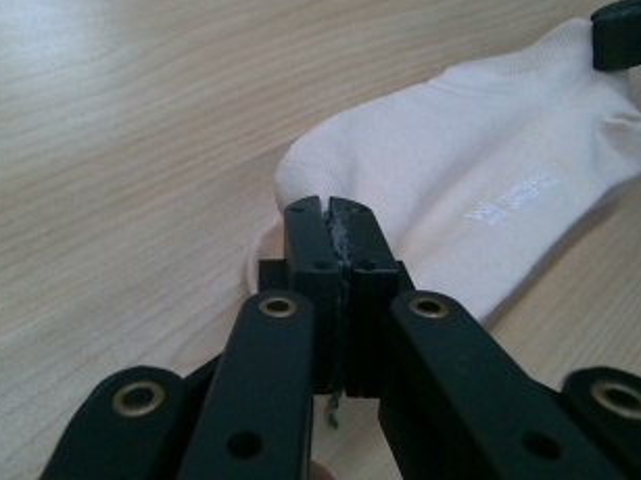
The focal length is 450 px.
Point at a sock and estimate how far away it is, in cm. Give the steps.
Position in the image: (481, 155)
Opposite edges: (409, 87), (553, 241)
Apparent size = √((553 - 409)² + (241 - 87)²) = 211 px
Physical size ≈ 7.9 cm
Depth = focal length × physical size / apparent size = 450 × 7.9 / 211 = 16.8 cm
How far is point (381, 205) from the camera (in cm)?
13.9
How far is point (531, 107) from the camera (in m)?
0.18
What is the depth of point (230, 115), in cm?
18.8
